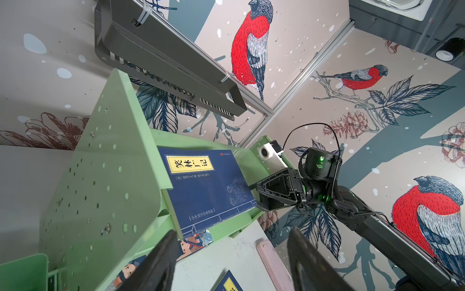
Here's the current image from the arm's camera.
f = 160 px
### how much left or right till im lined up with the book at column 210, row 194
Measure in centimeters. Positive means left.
3.3

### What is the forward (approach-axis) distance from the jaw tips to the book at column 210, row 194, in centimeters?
15.2

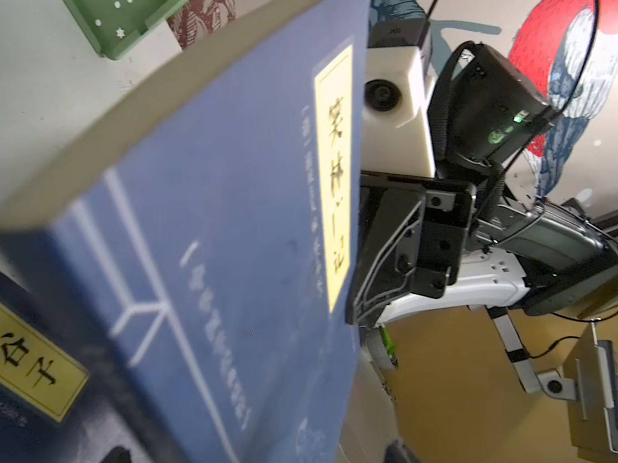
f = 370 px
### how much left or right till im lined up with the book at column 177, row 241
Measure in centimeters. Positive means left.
1.1

